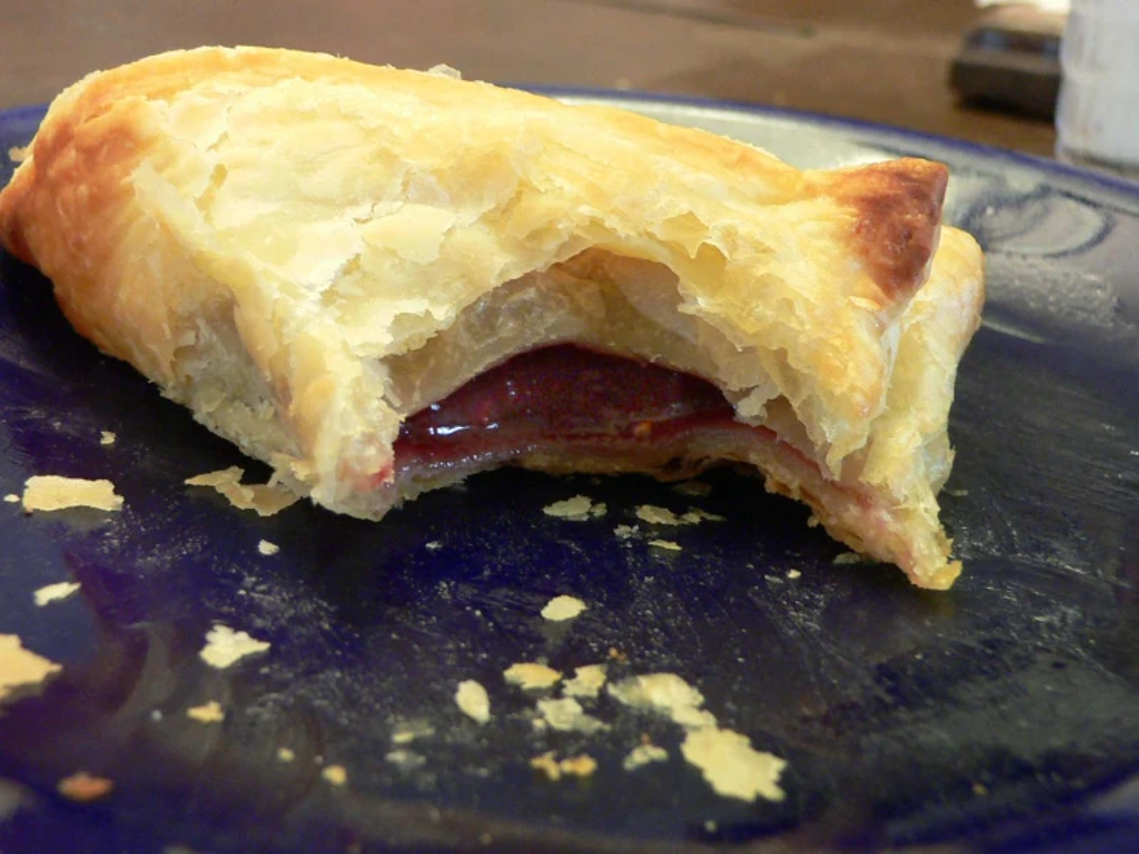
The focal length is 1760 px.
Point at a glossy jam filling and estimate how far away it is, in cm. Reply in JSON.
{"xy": [561, 406], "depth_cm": 21.2}
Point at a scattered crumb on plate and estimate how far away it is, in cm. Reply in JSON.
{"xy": [247, 492], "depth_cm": 19.6}
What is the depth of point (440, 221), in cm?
19.7
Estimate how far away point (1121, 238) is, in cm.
26.7
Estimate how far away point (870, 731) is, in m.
0.17
